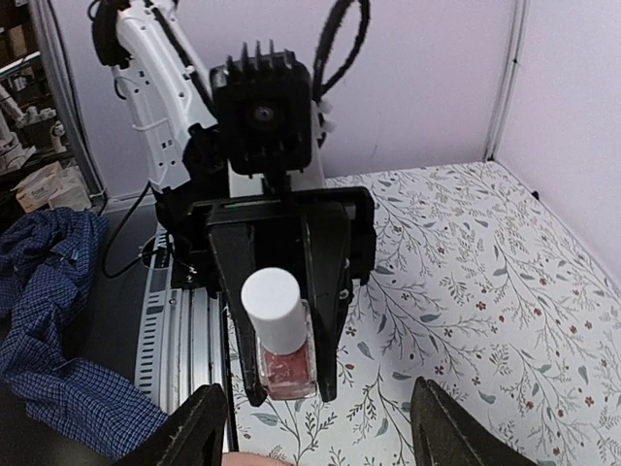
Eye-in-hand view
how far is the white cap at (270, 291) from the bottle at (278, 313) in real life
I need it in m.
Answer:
0.006 m
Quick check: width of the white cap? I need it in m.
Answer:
0.014 m
